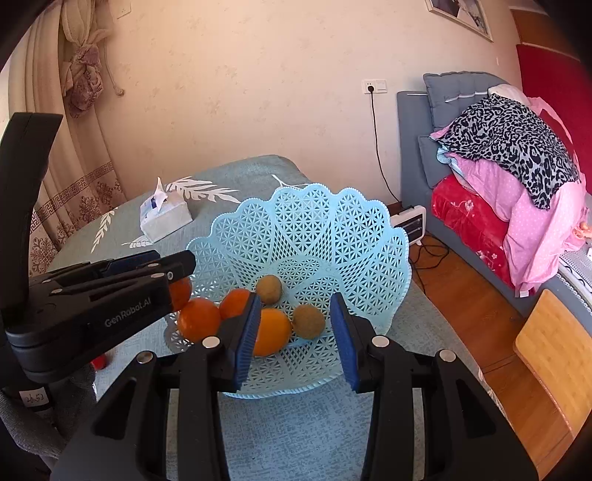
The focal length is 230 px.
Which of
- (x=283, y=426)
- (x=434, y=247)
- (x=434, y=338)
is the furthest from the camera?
(x=434, y=247)

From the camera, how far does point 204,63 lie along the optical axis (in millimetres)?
794

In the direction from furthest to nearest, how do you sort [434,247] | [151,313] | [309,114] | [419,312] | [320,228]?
[434,247] → [309,114] → [320,228] → [419,312] → [151,313]

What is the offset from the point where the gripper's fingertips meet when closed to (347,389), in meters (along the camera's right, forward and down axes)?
(0.038, 0.005, 0.067)

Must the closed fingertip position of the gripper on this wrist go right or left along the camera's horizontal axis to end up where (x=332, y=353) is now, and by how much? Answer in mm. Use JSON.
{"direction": "right", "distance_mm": 26}

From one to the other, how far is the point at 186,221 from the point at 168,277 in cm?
28.4

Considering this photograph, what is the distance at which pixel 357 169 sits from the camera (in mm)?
1324

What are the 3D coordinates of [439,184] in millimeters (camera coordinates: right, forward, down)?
(858, 1111, -345)

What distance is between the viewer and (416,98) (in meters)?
1.041

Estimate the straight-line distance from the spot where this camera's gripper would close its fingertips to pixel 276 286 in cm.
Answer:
7.4

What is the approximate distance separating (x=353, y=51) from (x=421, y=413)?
1.471 meters

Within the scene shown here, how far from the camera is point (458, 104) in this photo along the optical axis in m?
0.925

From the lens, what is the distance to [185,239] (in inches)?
13.30

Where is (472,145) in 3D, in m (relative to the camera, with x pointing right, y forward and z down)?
(0.961, 0.855, -0.523)

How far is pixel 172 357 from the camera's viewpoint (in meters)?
0.071

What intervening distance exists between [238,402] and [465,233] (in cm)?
127.3

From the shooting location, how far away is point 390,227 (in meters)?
0.175

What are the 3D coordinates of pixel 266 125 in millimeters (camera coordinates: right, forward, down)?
(-138, 1059, -606)

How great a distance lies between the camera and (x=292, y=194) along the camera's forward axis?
255 millimetres

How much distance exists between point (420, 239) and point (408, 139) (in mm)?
635

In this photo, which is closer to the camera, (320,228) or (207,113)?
(320,228)

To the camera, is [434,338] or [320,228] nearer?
[434,338]

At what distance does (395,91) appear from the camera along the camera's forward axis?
3.587ft

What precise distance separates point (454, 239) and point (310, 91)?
1154mm

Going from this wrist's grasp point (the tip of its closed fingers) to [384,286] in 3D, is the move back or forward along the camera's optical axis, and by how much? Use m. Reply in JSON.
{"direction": "forward", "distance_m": 0.030}

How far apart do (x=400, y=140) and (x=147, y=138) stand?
4.908ft

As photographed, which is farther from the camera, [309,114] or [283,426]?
[309,114]
